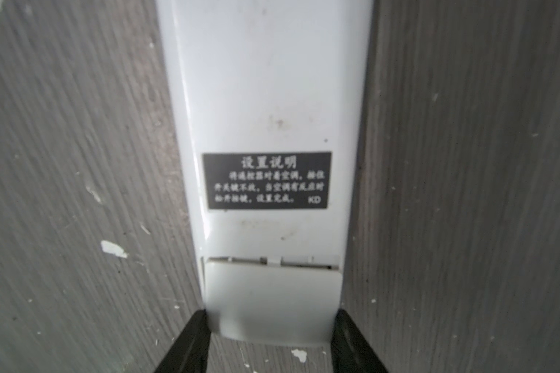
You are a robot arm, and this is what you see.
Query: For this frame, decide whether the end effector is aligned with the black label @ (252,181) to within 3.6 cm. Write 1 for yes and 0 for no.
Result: 0
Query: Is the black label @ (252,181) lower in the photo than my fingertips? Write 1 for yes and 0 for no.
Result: 0
